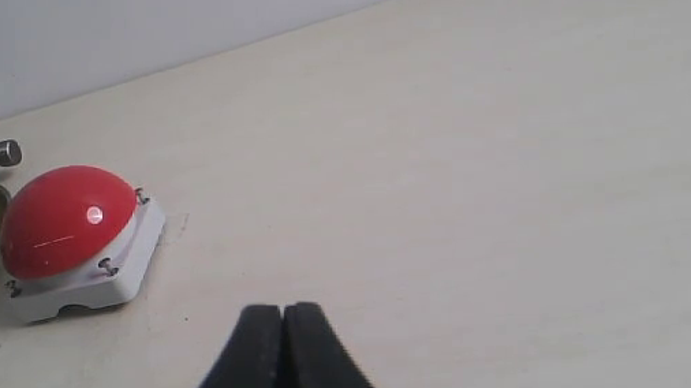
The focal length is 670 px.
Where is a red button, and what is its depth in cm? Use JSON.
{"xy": [68, 212], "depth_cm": 42.2}
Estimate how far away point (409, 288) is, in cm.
36.0
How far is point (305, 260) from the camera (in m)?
0.405
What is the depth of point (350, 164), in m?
0.470
